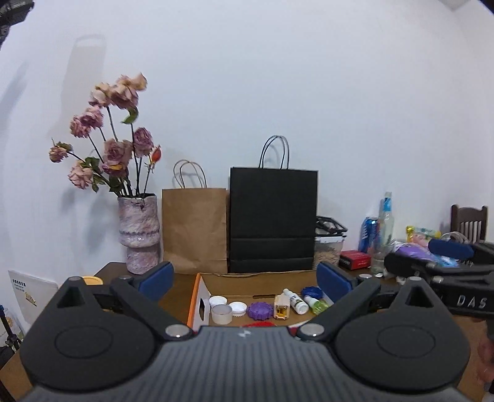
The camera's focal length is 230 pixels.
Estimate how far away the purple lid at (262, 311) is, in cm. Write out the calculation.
True size ≈ 5.7 cm
Edge pixels: (246, 311), (273, 311)
Apparent size = 273 - 246 = 27 px
Distance from the camera = focal length × true size / apparent size = 230 × 5.7 / 27 = 48.6 cm
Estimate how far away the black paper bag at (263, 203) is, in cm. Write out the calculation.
True size ≈ 25.0 cm
Edge pixels: (230, 203), (316, 205)
Apparent size = √((316 - 230)² + (205 - 203)²) = 86 px
Distance from the camera = focal length × true size / apparent size = 230 × 25.0 / 86 = 66.9 cm
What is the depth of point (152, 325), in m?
0.060
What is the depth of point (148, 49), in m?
0.638
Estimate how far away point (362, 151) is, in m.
0.760
